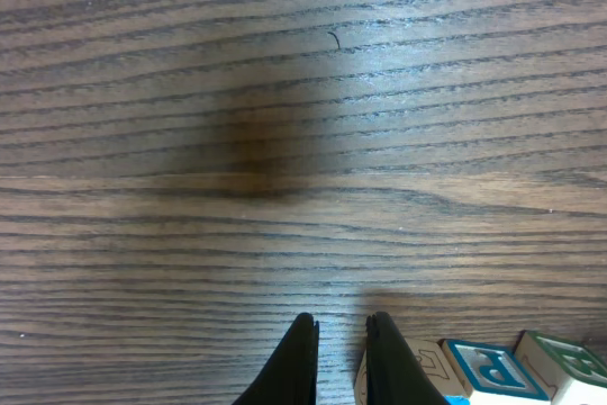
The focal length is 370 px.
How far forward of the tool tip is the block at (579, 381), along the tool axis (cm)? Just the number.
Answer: 1.5
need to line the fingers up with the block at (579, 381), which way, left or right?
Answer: right
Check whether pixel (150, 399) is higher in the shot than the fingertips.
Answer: no
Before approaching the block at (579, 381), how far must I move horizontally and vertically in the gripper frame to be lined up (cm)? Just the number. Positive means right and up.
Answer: [8.5, -3.9]
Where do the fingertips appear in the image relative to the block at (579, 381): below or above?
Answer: above
